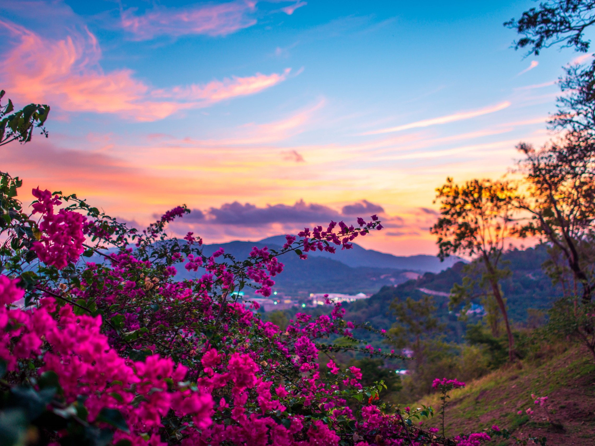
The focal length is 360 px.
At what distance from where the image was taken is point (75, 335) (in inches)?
40.5

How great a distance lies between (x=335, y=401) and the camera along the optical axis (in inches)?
107

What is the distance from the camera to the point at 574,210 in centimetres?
1040

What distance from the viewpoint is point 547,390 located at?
692 cm

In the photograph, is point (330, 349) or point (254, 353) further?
point (330, 349)

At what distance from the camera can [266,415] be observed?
175cm

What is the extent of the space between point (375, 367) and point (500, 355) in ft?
20.1

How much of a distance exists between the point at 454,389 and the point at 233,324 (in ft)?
36.8

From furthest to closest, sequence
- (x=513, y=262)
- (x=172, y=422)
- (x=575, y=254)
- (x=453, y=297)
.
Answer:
(x=513, y=262) > (x=453, y=297) > (x=575, y=254) > (x=172, y=422)

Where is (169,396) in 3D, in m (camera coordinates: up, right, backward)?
(-0.47, -0.35, -0.98)

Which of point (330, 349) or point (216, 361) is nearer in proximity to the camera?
point (216, 361)

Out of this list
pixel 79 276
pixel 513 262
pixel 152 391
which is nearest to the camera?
pixel 152 391

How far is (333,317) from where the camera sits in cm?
528

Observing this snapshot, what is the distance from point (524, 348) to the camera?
1068cm

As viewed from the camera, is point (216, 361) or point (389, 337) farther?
point (389, 337)

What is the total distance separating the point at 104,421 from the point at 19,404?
174 mm

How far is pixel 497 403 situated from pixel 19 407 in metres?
10.0

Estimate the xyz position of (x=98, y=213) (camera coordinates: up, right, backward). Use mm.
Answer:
(99, -1992, -3640)

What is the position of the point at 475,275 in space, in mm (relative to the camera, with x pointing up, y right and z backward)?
(-2318, 7874, -15431)

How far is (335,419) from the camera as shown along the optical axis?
2.16 metres

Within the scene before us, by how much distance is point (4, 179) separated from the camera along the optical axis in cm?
239

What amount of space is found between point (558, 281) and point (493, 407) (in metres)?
9.53

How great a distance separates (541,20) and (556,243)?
280 inches
